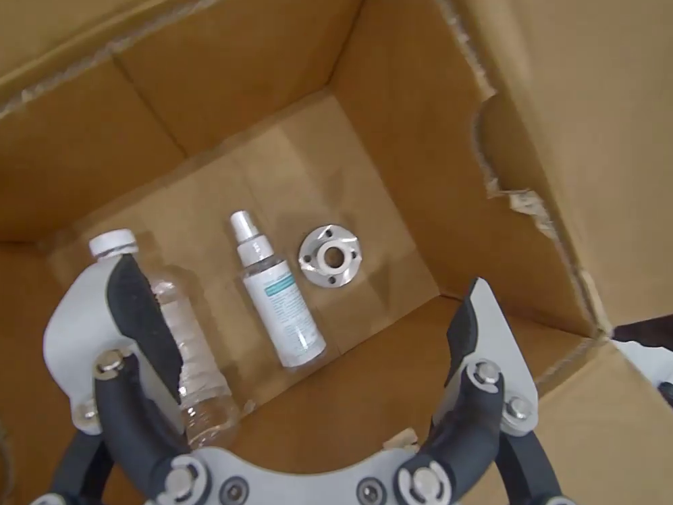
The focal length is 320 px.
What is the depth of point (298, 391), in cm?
27.6
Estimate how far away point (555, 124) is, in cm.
14.6
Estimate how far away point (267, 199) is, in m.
0.288
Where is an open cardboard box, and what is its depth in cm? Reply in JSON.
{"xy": [223, 75], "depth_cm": 18.5}
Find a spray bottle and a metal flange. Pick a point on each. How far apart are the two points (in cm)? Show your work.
Spray bottle: pixel (279, 303), depth ≈ 25.0 cm
Metal flange: pixel (329, 255), depth ≈ 28.8 cm
Offset across the image ≈ 5.7 cm
Depth offset = 28.8 - 25.0 = 3.8 cm
Total distance = sqrt(offset across the image^2 + depth offset^2) = sqrt(5.7^2 + 3.8^2) = 6.9 cm
